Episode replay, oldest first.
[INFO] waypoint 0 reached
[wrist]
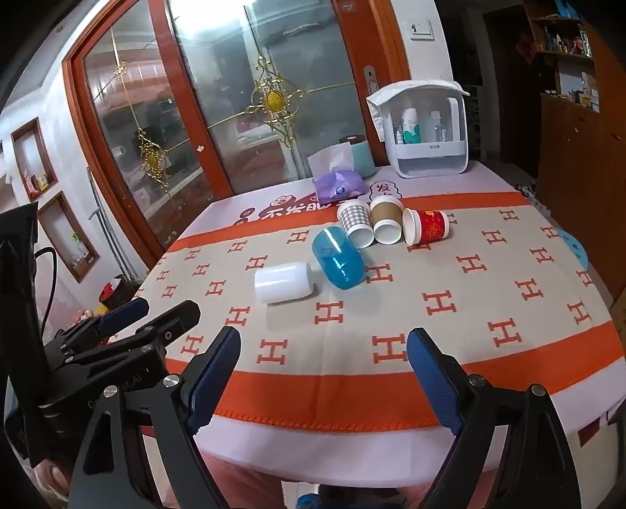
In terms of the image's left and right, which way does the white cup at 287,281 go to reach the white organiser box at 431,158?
Right

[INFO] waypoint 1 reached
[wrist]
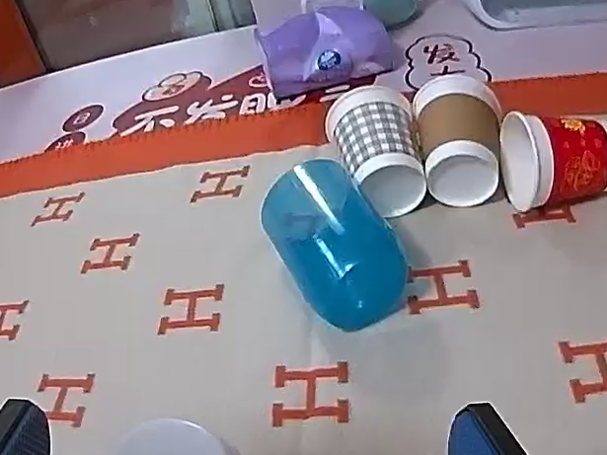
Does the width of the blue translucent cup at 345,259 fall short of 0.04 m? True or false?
False

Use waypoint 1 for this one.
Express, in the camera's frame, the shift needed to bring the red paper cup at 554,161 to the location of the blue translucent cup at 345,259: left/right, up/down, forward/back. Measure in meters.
Left 0.150 m; down 0.066 m; back 0.015 m

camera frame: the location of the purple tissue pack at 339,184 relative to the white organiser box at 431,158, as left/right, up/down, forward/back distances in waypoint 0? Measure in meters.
Left 0.277 m; down 0.098 m; forward 0.028 m

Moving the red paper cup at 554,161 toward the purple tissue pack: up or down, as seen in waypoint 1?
Up

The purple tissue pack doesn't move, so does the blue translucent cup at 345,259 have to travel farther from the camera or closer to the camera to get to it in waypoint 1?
Farther

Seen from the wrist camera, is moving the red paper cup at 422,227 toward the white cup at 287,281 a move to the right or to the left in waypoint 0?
Left

